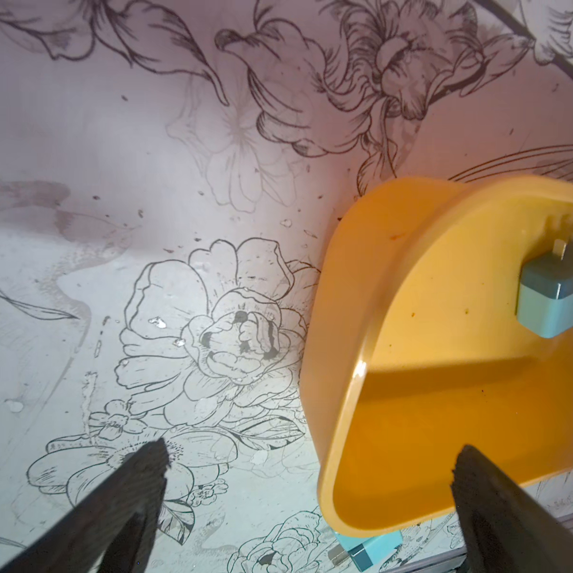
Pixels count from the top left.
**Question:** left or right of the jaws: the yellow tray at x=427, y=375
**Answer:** Right.

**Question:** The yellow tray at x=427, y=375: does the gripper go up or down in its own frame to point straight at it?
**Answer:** Down.

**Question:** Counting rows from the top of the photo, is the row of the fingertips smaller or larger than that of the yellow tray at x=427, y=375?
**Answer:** Larger.

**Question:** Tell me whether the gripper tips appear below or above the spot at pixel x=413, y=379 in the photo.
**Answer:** Below.

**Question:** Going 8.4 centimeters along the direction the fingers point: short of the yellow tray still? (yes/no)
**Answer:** Yes.

